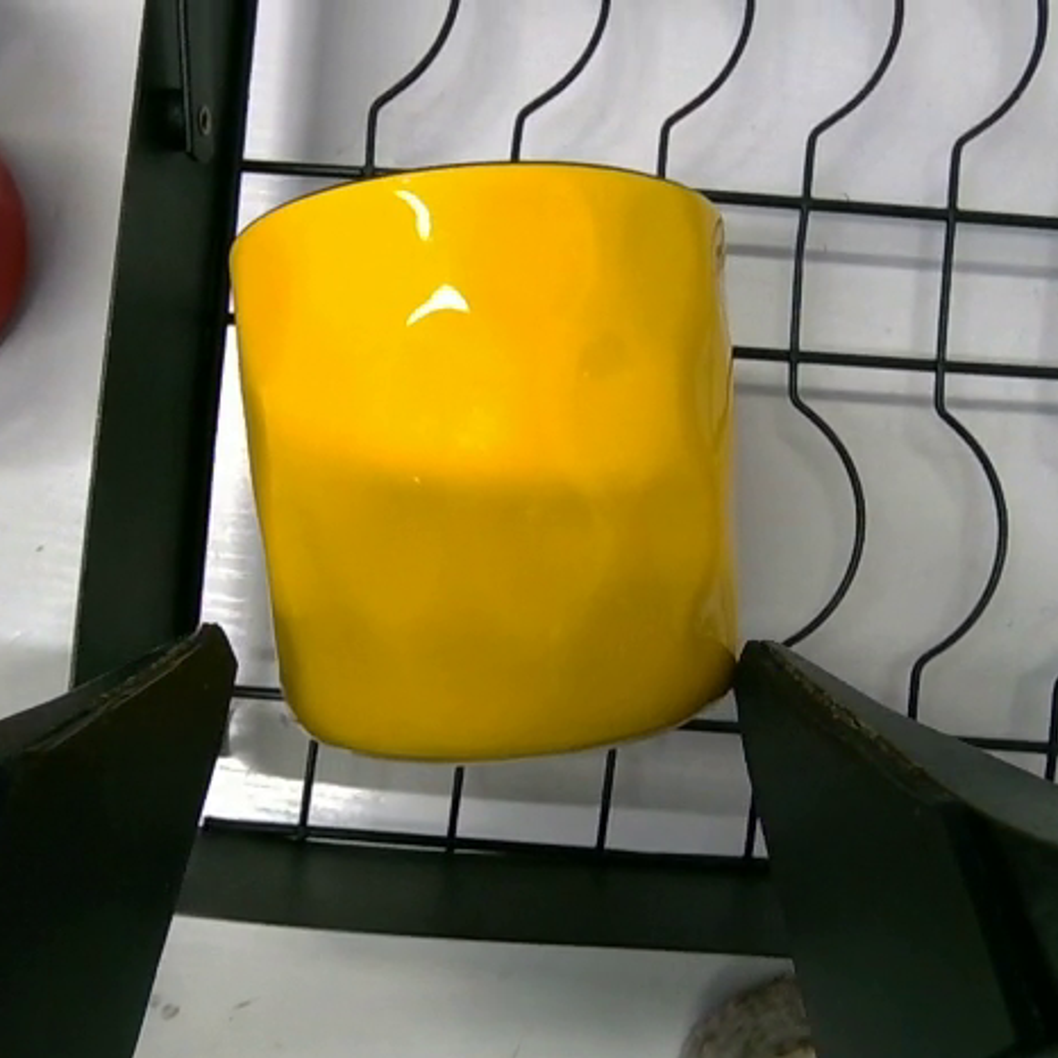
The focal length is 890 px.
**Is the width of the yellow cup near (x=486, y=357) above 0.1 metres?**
no

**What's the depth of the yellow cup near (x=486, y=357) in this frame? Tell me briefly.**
The depth of the yellow cup near (x=486, y=357) is 12.3 centimetres.

